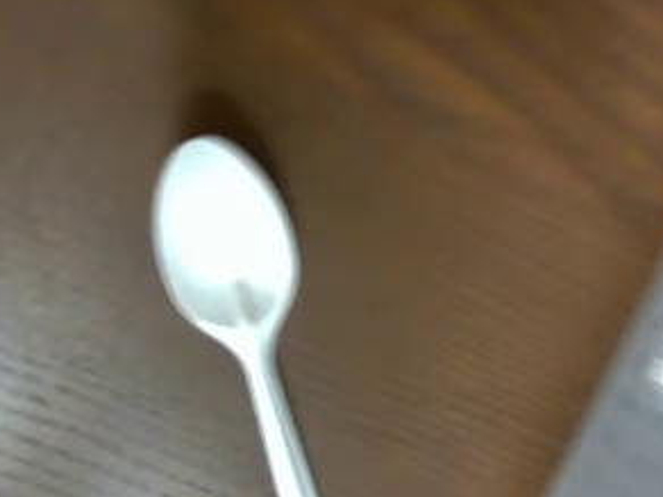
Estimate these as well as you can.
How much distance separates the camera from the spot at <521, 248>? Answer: Approximately 244 mm
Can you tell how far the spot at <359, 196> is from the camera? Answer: Approximately 230 mm
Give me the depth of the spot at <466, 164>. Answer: Approximately 235 mm
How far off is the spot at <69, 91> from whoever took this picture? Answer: Approximately 207 mm
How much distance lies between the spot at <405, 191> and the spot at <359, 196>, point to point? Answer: Approximately 14 mm
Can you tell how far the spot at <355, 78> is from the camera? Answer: Approximately 223 mm
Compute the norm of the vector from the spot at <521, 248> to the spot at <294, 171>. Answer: Approximately 79 mm
